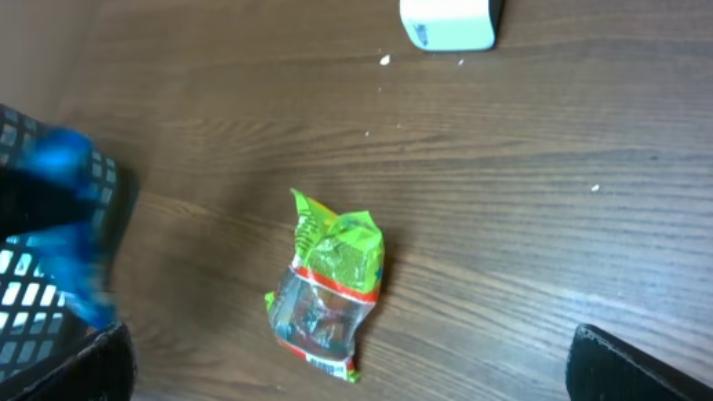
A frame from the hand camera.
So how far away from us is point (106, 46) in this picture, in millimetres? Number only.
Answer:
858
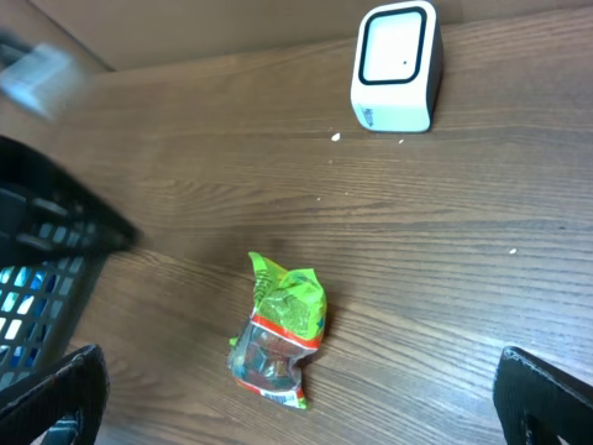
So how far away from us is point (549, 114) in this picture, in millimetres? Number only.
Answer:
408
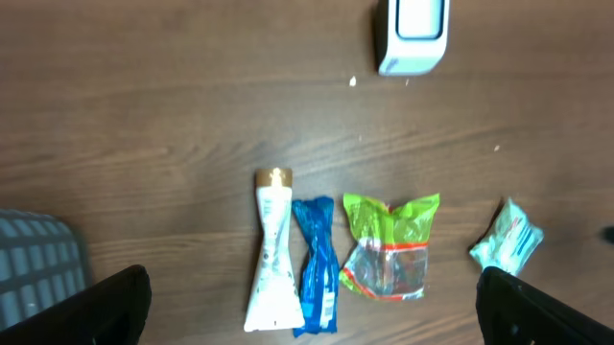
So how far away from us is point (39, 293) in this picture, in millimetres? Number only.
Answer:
280
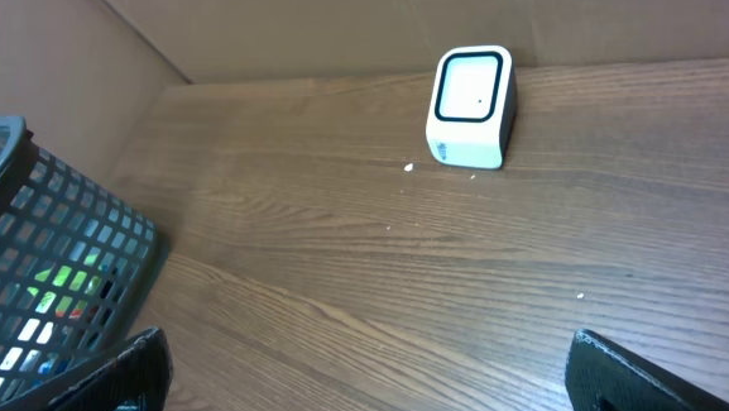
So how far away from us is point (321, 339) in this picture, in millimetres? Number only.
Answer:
494
